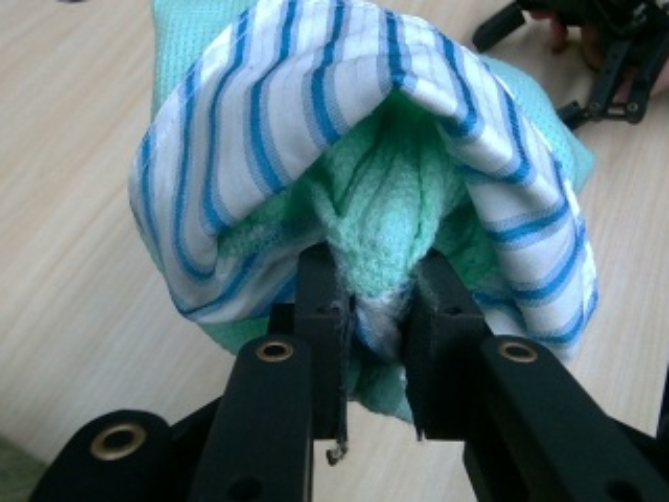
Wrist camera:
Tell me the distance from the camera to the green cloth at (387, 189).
roughly 9.4 centimeters
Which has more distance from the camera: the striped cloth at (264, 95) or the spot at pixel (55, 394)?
the spot at pixel (55, 394)
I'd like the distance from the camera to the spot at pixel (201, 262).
roughly 9.3 centimeters
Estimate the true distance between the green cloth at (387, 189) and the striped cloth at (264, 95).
roughly 3.1 centimeters
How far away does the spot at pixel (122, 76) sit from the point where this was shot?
roughly 33.5 centimeters
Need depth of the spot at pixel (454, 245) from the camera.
roughly 10.8 centimeters
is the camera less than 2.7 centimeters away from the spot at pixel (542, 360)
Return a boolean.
false
